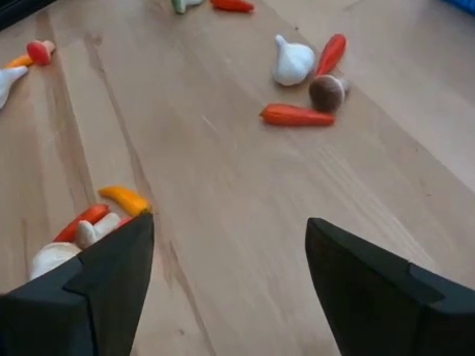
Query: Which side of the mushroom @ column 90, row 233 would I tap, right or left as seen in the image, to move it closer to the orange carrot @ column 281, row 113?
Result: Left
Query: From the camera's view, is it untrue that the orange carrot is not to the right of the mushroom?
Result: Yes
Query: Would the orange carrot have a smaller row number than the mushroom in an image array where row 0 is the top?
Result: Yes
